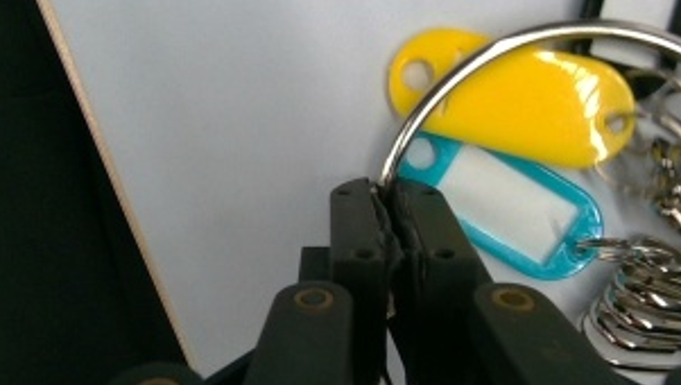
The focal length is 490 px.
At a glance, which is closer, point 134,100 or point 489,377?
point 489,377

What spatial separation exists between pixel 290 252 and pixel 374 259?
41 mm

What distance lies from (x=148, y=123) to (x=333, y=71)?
0.044m

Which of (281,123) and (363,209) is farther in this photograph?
(281,123)

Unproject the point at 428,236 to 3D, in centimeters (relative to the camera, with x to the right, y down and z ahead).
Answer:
(1.4, 0.7, 7.8)

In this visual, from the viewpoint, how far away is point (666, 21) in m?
0.100

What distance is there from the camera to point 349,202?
0.086 meters

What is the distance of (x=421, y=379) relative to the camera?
81 millimetres

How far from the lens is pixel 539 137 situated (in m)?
0.099

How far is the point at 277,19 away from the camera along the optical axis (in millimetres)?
107

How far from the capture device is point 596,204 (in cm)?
10.2

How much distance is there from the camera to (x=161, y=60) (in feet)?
0.361

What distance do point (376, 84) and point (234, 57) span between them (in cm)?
3.2

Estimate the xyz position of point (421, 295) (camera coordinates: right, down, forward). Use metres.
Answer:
(0.013, 0.016, 0.076)

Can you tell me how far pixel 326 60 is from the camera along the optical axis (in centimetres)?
10.7

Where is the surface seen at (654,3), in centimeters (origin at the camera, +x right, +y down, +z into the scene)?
(6.4, -3.8, 9.9)

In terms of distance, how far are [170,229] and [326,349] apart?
0.067m

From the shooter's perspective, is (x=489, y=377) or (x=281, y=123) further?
(x=281, y=123)

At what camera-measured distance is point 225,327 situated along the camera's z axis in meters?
0.117

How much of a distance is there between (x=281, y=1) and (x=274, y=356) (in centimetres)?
7.7

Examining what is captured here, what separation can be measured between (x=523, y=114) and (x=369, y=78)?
0.033 metres
